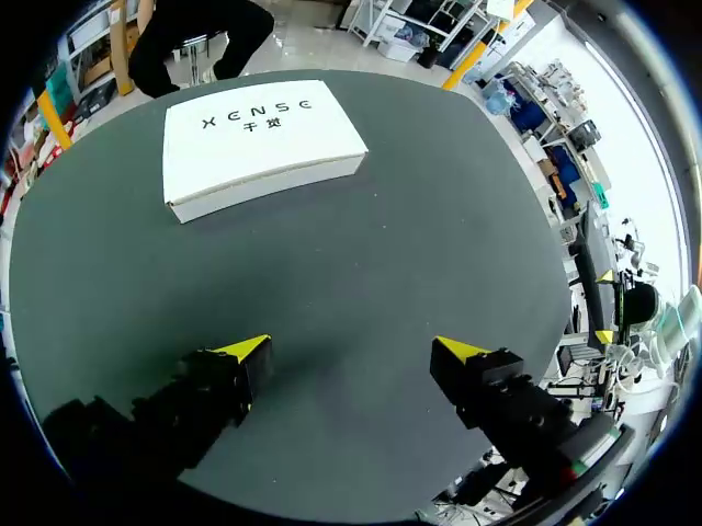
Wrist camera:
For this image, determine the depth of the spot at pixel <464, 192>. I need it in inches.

13

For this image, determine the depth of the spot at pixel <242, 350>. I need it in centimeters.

8

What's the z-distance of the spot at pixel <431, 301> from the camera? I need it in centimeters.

24

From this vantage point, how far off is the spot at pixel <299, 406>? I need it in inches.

7

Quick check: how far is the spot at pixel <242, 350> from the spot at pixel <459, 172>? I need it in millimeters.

375

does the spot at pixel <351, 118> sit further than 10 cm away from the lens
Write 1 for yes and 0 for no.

1

